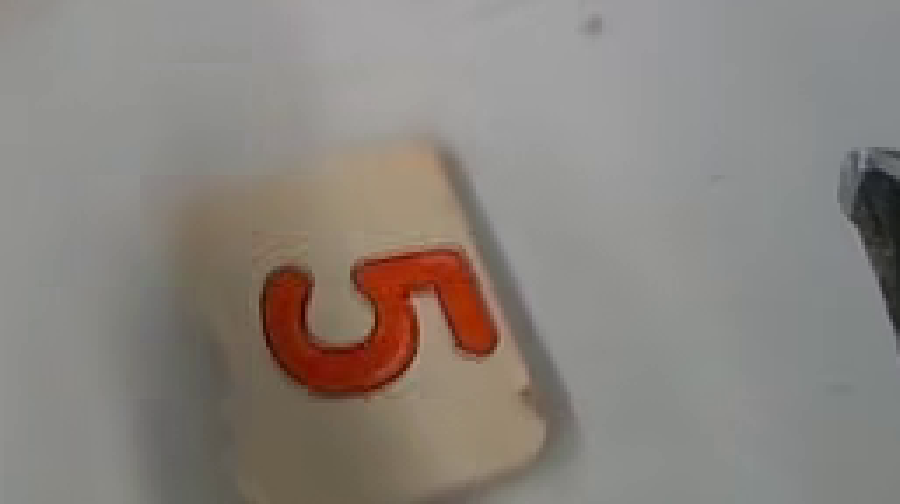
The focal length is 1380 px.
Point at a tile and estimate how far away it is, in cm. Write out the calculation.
Pixel: (341, 278)
Edge pixels: (228, 378), (499, 294)
Span in the image = sqrt((499 - 228)^2 + (378 - 294)^2) = 284 px
Physical span: about 2.8 cm
Depth = focal length * physical span / span in the image = 1380 * 2.8 / 284 = 13.6 cm
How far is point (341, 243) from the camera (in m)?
0.140
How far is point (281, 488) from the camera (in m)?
0.129
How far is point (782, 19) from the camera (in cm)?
15.1
